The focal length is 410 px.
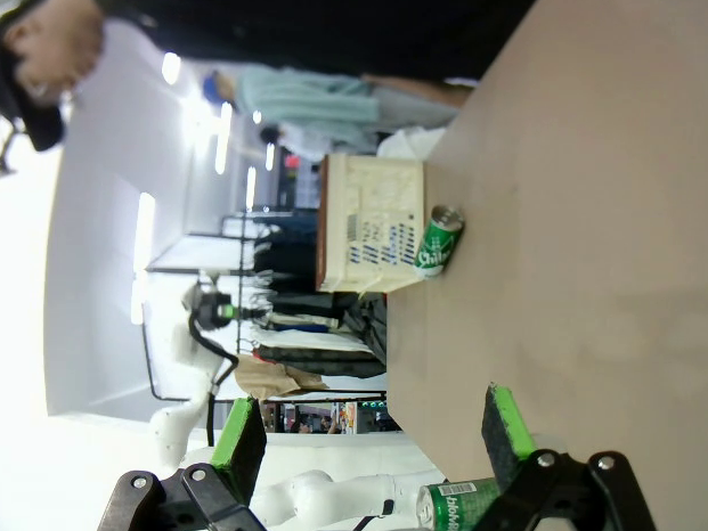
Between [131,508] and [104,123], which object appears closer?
[131,508]

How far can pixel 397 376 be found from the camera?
41.30 inches

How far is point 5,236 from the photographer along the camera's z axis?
66.05 inches

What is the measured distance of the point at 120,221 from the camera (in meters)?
2.73

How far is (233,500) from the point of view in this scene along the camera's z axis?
87 mm

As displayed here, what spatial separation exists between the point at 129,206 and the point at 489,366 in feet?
10.07

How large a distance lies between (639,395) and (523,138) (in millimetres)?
307

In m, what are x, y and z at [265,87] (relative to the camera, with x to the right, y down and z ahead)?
(-0.393, -0.787, 1.695)

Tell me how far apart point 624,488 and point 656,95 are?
273 millimetres

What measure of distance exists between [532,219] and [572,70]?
16.3 cm

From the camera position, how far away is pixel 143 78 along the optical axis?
115.38 inches

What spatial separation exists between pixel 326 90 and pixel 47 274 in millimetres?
1862

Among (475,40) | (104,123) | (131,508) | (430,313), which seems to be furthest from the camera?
(104,123)

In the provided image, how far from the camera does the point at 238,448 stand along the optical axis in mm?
118

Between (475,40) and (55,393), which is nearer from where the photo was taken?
(475,40)

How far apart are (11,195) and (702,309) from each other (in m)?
2.61

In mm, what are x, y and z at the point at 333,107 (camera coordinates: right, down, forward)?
(-90, -688, 1724)

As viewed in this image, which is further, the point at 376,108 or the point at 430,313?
the point at 376,108

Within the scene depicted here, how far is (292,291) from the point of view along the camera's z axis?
81.36 inches

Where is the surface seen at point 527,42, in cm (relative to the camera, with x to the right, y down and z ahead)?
(20.0, -26.0, 40.7)

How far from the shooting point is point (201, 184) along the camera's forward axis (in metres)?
4.12

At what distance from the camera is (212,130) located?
4343 millimetres

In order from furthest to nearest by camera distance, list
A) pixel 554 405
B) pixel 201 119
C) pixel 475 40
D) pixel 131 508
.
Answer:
pixel 201 119 > pixel 475 40 > pixel 554 405 > pixel 131 508
